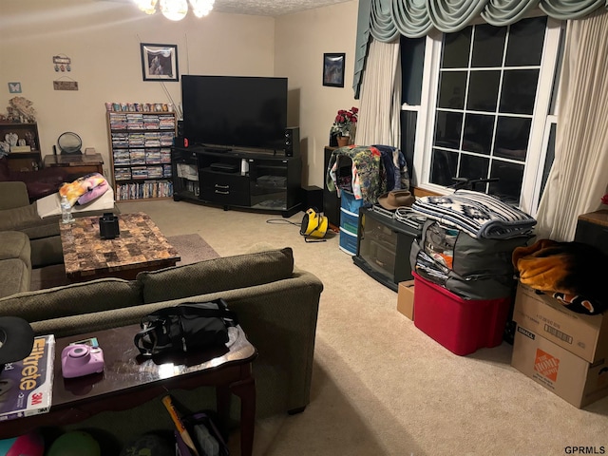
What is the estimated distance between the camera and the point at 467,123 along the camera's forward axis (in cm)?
379

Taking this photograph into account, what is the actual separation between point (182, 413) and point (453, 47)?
3.36 meters

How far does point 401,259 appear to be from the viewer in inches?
137

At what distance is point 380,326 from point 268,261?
1329 mm

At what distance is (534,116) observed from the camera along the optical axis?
315 cm

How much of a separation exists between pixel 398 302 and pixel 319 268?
93cm

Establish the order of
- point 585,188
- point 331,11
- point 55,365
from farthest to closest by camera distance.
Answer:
point 331,11 > point 585,188 > point 55,365

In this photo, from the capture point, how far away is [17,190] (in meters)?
4.14

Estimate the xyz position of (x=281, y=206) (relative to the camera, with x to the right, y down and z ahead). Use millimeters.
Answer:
(-268, -257, 5668)

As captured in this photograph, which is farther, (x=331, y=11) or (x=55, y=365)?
(x=331, y=11)

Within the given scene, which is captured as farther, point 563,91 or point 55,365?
point 563,91

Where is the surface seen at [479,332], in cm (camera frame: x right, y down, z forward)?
(103, 61, 278)

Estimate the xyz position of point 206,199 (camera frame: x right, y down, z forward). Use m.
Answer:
(-1.21, -0.35, 5.87)

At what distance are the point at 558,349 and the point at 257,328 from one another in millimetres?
1550

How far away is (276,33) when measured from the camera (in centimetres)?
646

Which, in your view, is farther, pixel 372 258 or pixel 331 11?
pixel 331 11

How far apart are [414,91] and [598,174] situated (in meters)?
1.99

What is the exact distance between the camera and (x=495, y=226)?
2.56 m

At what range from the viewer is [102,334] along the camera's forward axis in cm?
162

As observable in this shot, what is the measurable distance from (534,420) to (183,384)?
67.3 inches

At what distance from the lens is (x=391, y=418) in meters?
2.23

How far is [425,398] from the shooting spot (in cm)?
238

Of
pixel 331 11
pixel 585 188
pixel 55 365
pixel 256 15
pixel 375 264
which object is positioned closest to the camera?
pixel 55 365
